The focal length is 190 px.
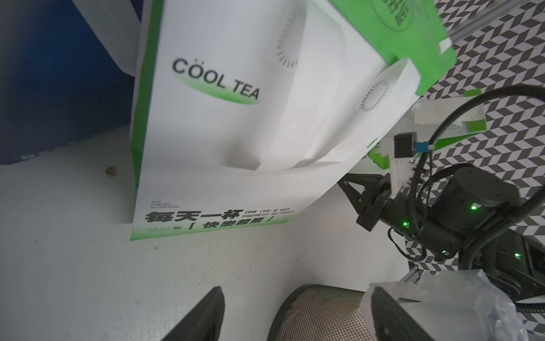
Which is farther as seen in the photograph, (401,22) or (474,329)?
(474,329)

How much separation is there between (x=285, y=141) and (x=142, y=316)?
0.829ft

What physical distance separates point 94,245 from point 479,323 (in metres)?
0.370

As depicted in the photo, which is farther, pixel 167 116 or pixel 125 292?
pixel 125 292

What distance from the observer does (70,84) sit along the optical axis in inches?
5.78

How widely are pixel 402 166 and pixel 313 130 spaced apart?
0.242 metres

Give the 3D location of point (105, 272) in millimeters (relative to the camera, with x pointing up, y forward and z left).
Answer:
(-100, 212, 173)

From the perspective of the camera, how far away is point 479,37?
0.542 metres

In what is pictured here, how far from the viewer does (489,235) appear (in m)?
0.204

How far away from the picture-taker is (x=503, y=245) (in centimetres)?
21.2

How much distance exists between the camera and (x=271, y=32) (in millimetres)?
92

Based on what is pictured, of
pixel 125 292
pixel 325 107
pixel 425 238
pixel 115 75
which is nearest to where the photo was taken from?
pixel 325 107

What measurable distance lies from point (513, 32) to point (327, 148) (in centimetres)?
76.6

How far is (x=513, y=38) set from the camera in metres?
0.489

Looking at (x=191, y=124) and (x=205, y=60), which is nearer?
(x=205, y=60)

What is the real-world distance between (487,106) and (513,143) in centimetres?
12.0

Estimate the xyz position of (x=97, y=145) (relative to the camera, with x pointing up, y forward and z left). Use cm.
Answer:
(2.4, 23.5, 19.2)

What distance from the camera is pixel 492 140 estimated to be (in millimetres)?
511

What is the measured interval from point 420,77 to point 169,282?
0.322 meters

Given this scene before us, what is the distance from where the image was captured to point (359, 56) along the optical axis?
11.6 cm

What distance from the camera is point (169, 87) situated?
95mm

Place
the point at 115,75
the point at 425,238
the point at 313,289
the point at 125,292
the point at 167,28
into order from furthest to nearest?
the point at 313,289 → the point at 425,238 → the point at 125,292 → the point at 115,75 → the point at 167,28

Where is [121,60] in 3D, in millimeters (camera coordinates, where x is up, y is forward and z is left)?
(68, 143, 99)
